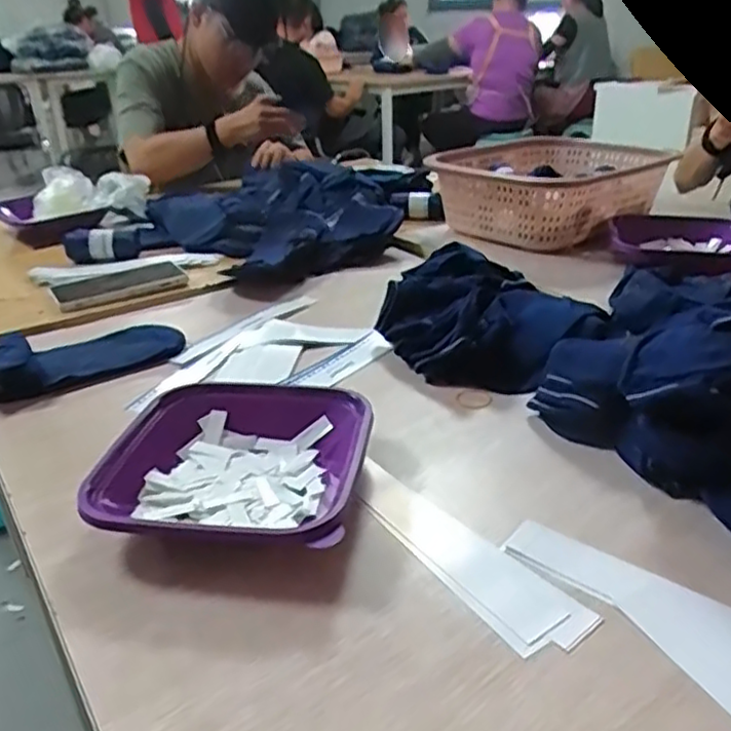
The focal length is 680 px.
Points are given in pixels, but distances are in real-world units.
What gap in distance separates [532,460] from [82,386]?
17.43 inches

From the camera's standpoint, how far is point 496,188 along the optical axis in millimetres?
961

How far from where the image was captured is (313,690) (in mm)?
366

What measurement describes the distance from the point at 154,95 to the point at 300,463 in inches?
49.49

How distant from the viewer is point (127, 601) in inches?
16.53

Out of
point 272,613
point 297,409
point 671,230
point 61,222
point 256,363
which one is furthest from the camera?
point 61,222

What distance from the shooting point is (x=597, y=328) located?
672 mm

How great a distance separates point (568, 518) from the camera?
1.589 ft

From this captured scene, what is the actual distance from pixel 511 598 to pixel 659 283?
0.460m

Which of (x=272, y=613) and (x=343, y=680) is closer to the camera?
(x=343, y=680)

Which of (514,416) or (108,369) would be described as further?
(108,369)

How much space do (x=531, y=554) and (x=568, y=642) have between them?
71 mm

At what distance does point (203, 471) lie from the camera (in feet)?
1.737

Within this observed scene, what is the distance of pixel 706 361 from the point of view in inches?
18.29

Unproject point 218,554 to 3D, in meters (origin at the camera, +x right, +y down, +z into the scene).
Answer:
(-0.092, 0.118, 0.425)

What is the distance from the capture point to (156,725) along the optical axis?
1.144 ft

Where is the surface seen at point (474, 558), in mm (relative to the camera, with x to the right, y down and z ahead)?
(72, 127, 452)

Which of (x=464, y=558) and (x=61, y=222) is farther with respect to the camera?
(x=61, y=222)

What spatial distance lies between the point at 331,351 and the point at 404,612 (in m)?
0.359

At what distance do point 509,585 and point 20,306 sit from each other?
2.707ft

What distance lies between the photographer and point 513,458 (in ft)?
1.814

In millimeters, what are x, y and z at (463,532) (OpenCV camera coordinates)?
(68, 116, 476)

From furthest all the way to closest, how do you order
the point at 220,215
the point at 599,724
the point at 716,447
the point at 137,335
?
the point at 220,215 → the point at 137,335 → the point at 716,447 → the point at 599,724
